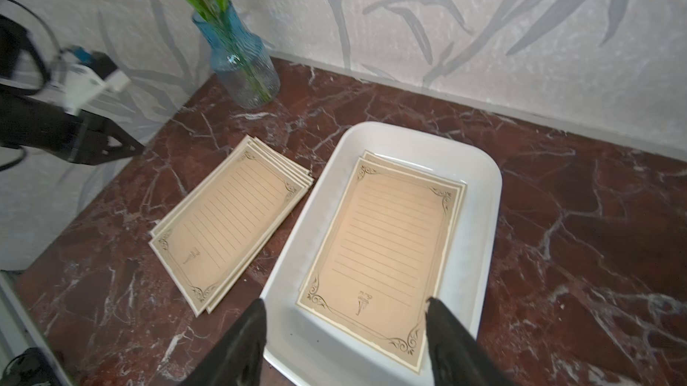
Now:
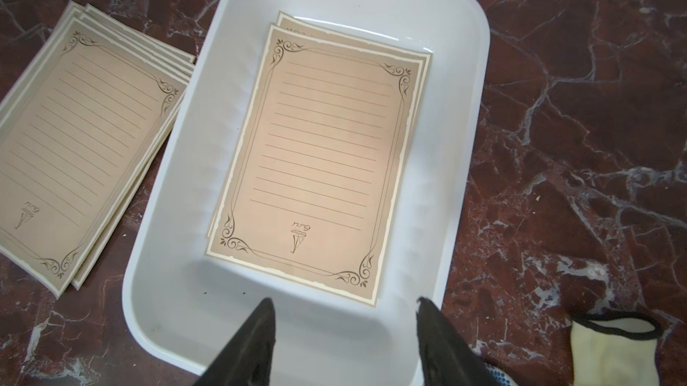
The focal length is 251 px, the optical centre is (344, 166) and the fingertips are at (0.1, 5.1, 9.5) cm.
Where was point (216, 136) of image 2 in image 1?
[318, 222]
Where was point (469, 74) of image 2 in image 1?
[489, 201]
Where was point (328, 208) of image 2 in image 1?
[386, 284]
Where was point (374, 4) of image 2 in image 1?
[426, 153]
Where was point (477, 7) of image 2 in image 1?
[493, 162]
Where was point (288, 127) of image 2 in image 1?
[363, 222]
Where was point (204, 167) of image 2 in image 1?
[308, 241]
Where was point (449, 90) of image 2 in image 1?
[477, 210]
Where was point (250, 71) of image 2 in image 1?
[343, 183]
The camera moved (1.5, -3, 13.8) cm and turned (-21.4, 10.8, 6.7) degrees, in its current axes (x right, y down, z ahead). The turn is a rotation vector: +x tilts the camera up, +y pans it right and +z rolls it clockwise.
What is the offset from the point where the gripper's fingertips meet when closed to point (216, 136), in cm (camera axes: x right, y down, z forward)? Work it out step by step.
In image 1: (318, 222)
Lens distortion: small
Corrected for the turn = (318, 222) rotated by (21.4, -10.8, -6.7) degrees = (270, 133)
Shift in x = 270 - 216 = 54 px
Pixels from centre = 270 - 344 = -74 px
Depth = (focal length × move right - pixels from centre × move ahead) / shift = (251 × 1.5 - (-74) × 13.8) / 54 = (376.5 - (-1021.2)) / 54 = 1397.7 / 54 = 25.9 cm
Right of the camera ≈ -13.2 cm
Down from the camera ≈ -2.9 cm
Offset = (right, down, depth) - fingertips = (-13.2, -2.9, 25.9) - (0.1, 5.1, 9.5) = (-13.3, -8.0, 16.4) cm
If I closed now, would that point be between the fingertips? no
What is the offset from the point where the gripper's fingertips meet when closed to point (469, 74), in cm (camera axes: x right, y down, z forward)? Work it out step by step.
In image 1: (489, 201)
Lens distortion: small
Corrected for the turn = (489, 201) rotated by (21.4, -10.8, -6.7) degrees = (432, 93)
Shift in x = 432 - 469 = -37 px
Pixels from centre = 432 - 344 = 88 px
Depth = (focal length × move right - pixels from centre × move ahead) / shift = (251 × 1.5 - 88 × 13.8) / (-37) = (376.5 - 1214.4) / (-37) = -837.9 / (-37) = 22.6 cm
Right of the camera ≈ 11.4 cm
Down from the camera ≈ -7.7 cm
Offset = (right, down, depth) - fingertips = (11.4, -7.7, 22.6) - (0.1, 5.1, 9.5) = (11.3, -12.8, 13.1) cm
If I closed now, would that point be between the fingertips? no
